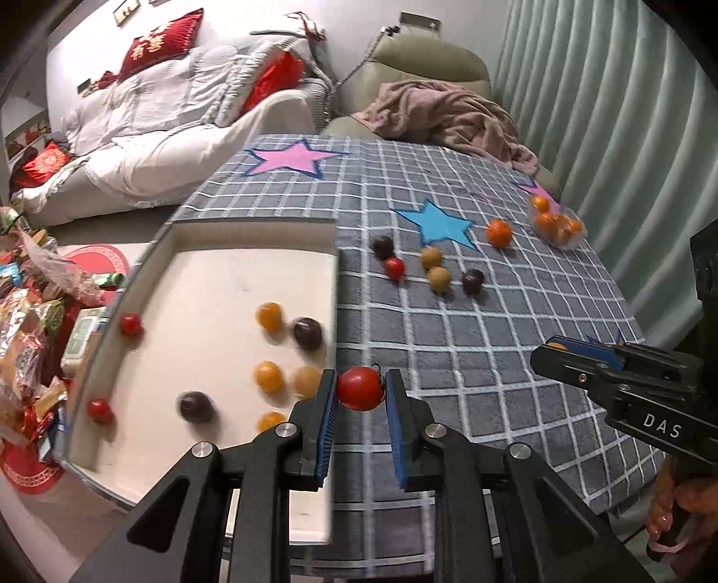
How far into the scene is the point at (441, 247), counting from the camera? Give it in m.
~0.330 m
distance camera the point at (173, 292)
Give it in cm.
~24.2 cm
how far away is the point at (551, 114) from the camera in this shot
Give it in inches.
~32.8 in
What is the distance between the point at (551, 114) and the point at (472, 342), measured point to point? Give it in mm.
~1366 mm
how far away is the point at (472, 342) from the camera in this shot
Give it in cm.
~24.6 cm
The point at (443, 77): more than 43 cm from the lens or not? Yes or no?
yes
